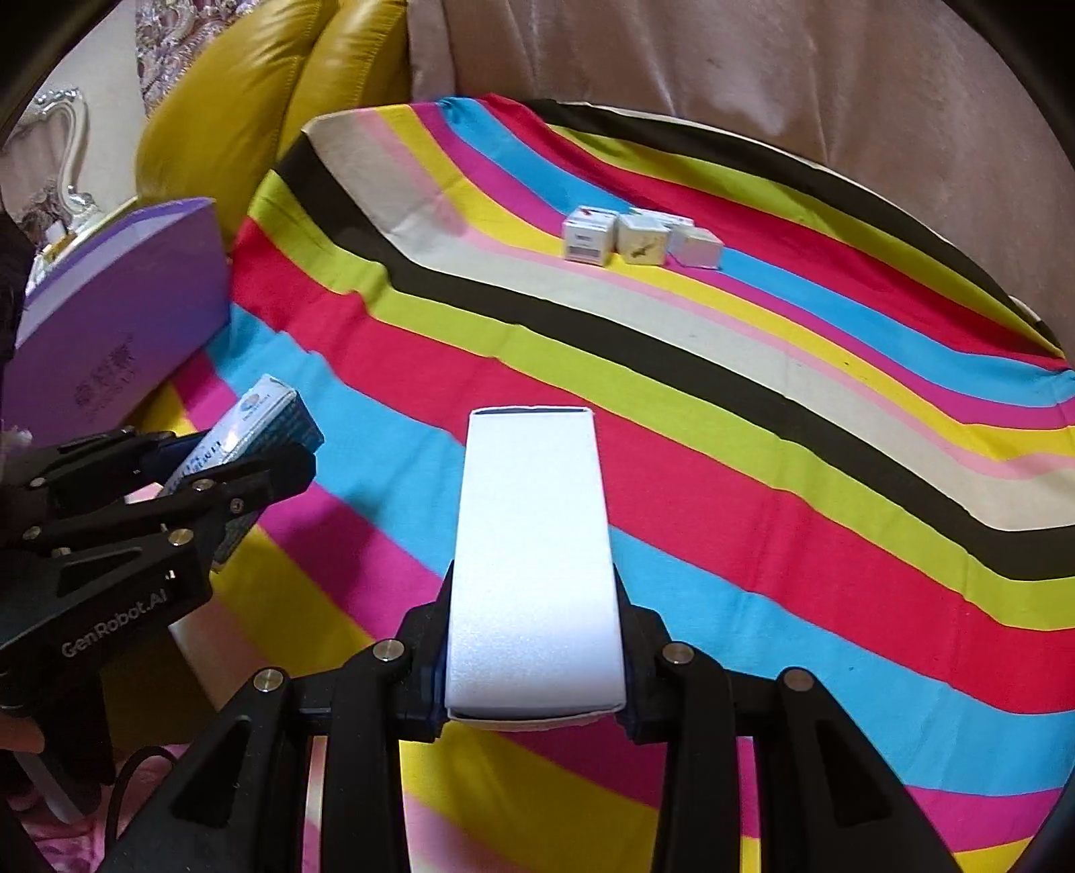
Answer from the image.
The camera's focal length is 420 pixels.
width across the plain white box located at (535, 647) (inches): 1.4
